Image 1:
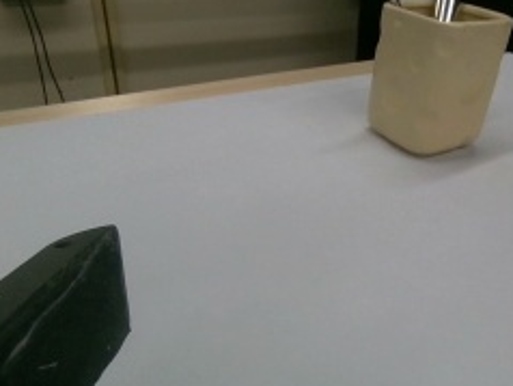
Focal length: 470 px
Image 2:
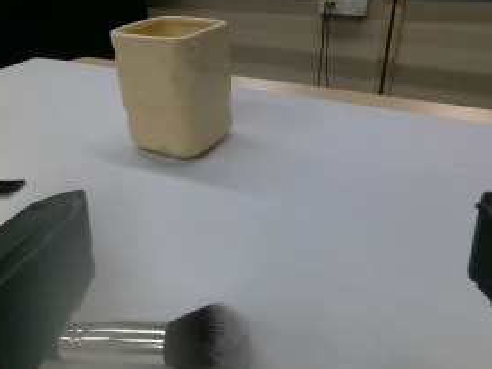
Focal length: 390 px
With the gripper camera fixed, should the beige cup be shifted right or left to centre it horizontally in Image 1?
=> left
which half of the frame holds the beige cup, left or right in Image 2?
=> left
